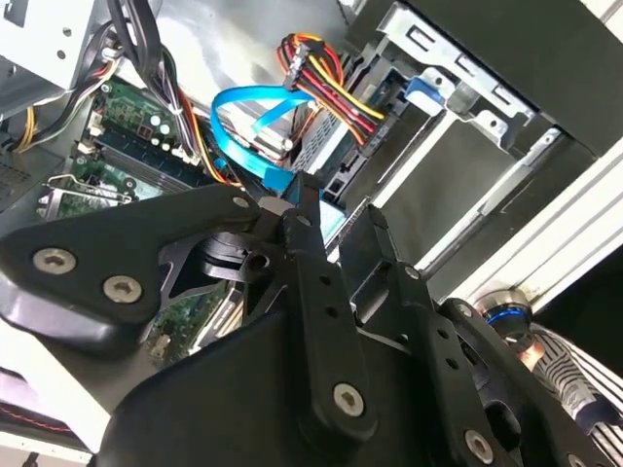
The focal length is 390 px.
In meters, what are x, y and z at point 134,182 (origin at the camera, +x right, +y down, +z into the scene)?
(-0.159, -0.045, 0.350)

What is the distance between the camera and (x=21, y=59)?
0.512ft

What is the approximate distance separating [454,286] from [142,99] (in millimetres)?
271

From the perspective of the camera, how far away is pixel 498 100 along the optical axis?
16.7 centimetres

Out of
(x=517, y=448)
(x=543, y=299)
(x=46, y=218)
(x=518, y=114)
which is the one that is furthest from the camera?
(x=543, y=299)

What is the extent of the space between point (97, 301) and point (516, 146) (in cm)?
18.1

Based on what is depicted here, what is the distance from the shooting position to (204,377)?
0.207ft

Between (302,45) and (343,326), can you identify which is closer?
(343,326)

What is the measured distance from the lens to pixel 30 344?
6.2cm

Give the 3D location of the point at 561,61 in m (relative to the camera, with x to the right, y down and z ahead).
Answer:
(0.101, -0.068, 0.153)

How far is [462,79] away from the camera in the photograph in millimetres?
162

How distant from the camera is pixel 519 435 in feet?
0.28

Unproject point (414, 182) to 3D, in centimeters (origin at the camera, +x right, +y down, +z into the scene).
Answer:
(8.4, -3.9, 30.9)

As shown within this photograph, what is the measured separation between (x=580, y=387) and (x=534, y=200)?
1.753ft

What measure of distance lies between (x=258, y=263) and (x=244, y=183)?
0.18 metres

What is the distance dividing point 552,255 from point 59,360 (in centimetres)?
49.1

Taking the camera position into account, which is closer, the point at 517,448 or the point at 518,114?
the point at 517,448

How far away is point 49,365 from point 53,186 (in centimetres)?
31.4

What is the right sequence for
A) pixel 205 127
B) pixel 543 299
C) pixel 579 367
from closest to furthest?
pixel 205 127 < pixel 543 299 < pixel 579 367

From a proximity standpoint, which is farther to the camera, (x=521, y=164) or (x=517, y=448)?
(x=521, y=164)

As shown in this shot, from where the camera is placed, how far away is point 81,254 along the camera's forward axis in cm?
6.9

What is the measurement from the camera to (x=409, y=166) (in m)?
0.20

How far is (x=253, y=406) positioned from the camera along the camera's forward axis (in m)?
0.06
